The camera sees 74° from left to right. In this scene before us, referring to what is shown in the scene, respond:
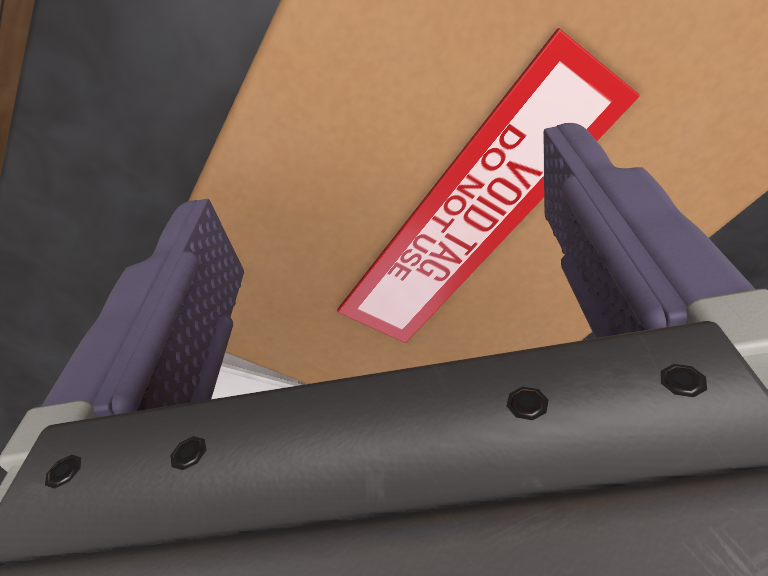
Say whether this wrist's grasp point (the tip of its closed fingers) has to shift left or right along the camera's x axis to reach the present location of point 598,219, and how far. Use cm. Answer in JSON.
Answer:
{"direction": "right", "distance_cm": 4.4}

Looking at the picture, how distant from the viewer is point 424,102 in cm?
27.5

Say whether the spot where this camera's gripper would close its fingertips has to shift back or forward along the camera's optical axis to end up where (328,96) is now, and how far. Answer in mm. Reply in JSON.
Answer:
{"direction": "forward", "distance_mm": 121}

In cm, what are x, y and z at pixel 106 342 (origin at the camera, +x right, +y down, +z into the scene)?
(-5.6, 1.1, 10.3)

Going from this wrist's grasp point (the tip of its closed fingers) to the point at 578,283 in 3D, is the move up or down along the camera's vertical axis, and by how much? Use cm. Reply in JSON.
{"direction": "down", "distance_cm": 2.3}

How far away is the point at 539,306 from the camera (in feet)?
1.215

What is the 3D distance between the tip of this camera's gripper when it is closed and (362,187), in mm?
160

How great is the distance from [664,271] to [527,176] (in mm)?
226

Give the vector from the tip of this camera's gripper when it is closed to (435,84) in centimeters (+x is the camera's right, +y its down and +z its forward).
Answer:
(2.8, -8.3, 11.8)

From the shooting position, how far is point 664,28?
25.4 centimetres

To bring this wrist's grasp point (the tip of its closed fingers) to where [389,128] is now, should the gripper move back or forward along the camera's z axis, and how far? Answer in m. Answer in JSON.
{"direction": "forward", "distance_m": 0.133}

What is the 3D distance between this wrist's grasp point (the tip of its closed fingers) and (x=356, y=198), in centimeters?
16.4

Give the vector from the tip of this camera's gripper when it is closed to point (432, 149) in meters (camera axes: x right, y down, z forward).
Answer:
(0.029, -0.055, 0.141)

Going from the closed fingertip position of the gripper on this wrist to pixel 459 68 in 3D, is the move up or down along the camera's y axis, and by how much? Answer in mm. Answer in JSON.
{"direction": "up", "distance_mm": 89}

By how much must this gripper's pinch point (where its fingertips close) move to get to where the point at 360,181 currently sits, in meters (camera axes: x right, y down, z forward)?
(-0.013, -0.039, 0.153)

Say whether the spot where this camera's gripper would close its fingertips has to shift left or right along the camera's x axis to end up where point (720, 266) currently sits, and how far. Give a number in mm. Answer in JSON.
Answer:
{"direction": "right", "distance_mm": 57}

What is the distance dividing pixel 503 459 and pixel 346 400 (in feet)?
0.070

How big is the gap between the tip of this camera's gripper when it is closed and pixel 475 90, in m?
0.153

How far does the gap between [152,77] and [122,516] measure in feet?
1.329

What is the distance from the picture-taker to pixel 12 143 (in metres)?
0.421
